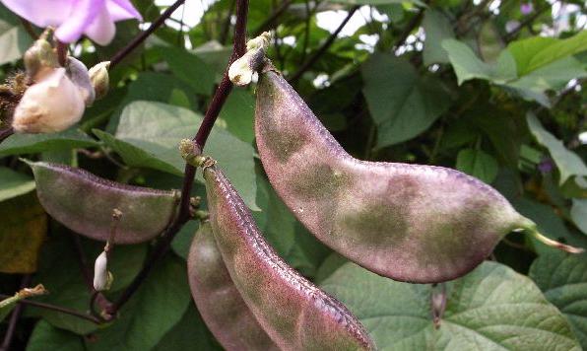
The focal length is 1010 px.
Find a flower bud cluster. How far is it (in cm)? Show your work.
Location: (56, 91)
Edge pixels: (15, 131), (103, 62)
Apparent span = sqrt((103 - 15)^2 + (131 - 62)^2) = 112 px
Real span ≈ 2.5 cm
Depth = focal length * real span / apparent span = 1010 * 2.5 / 112 = 22.5 cm
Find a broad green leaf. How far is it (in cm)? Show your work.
Location: (164, 137)
Edge pixels: (96, 131), (253, 169)
Apparent span = sqrt((253 - 96)^2 + (169 - 131)^2) = 162 px
Real span ≈ 5.5 cm
Depth = focal length * real span / apparent span = 1010 * 5.5 / 162 = 34.3 cm
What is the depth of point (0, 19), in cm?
38.0
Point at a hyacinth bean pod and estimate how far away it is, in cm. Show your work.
Location: (376, 197)
Edge pixels: (255, 132), (556, 245)
Apparent span = sqrt((556 - 255)^2 + (245 - 132)^2) = 322 px
Real span ≈ 7.9 cm
Depth = focal length * real span / apparent span = 1010 * 7.9 / 322 = 24.8 cm
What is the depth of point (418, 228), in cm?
23.9
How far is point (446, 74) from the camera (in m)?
0.521
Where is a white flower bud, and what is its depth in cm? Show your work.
Location: (49, 105)
Edge pixels: (14, 128), (77, 87)
Apparent span = sqrt((77 - 14)^2 + (128 - 87)^2) = 75 px
Real span ≈ 1.7 cm
Depth = focal length * real span / apparent span = 1010 * 1.7 / 75 = 22.9 cm
